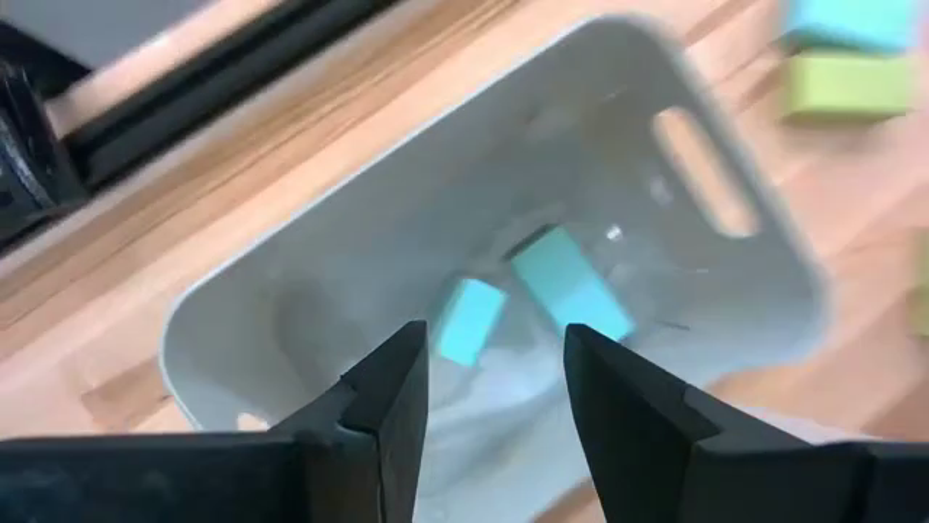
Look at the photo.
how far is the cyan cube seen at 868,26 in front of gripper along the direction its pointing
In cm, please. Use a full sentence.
For the fingertips to be even with the cyan cube seen at 868,26, the arm must advance 17.1 cm.

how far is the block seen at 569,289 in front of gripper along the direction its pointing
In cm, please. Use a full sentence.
For the fingertips to be even with the block seen at 569,289, the arm must advance 10.6 cm.

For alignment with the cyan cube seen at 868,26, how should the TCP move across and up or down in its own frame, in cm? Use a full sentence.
The in-plane displacement from the gripper axis to the cyan cube seen at 868,26 amounts to 19.5 cm right and 8.9 cm up.

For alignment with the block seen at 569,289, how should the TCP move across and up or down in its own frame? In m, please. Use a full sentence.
In the gripper frame, pointing the fingers straight at the block seen at 569,289 calls for a shift of 0.037 m right and 0.030 m down.

